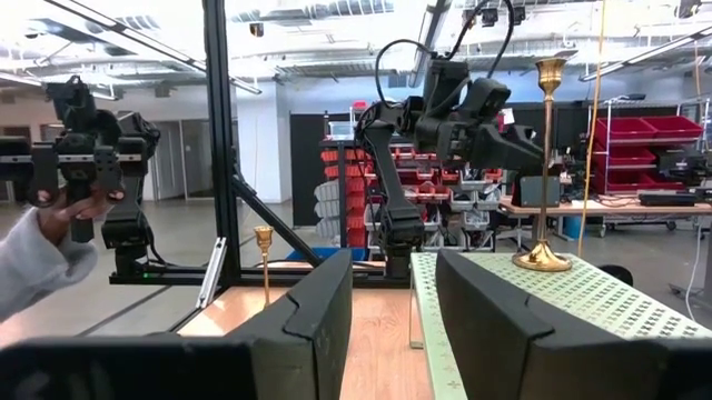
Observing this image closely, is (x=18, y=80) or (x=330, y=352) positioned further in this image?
(x=18, y=80)

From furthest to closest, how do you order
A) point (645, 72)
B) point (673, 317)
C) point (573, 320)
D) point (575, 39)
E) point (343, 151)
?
point (645, 72), point (575, 39), point (343, 151), point (673, 317), point (573, 320)

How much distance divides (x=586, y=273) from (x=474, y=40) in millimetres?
4518

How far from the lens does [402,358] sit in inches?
19.31

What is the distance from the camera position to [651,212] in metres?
2.180

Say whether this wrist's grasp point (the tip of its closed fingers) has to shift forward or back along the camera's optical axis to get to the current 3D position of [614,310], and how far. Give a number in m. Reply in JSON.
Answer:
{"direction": "forward", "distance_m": 0.200}

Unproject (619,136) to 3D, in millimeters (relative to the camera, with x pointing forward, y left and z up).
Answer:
(4323, -3168, 806)

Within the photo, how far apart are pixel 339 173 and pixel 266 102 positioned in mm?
2887

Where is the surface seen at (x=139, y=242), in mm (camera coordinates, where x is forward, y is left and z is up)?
(798, 485, -90)

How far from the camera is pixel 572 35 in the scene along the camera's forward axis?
4137mm

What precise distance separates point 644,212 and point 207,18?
101.00 inches

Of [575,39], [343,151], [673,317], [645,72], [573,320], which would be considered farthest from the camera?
[645,72]

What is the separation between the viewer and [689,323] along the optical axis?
0.927ft

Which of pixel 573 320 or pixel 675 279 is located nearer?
pixel 573 320

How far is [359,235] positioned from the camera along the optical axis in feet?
9.355

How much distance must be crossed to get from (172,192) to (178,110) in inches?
44.93

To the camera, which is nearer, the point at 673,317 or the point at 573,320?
the point at 573,320

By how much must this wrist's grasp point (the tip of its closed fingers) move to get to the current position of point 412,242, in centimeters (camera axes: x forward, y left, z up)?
(62.8, -10.1, -6.3)

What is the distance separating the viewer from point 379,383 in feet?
1.431

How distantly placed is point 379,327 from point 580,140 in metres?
5.036

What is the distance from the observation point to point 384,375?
0.454m

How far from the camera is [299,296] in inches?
2.92

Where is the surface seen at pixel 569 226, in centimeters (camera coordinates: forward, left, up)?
(408.1, -241.0, -26.8)

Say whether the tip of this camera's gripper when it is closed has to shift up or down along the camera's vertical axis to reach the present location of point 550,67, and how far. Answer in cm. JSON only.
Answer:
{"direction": "up", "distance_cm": 17.5}

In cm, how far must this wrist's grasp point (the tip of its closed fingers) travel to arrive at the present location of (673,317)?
32.0

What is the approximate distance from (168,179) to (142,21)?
6.743ft

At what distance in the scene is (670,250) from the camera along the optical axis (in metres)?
3.796
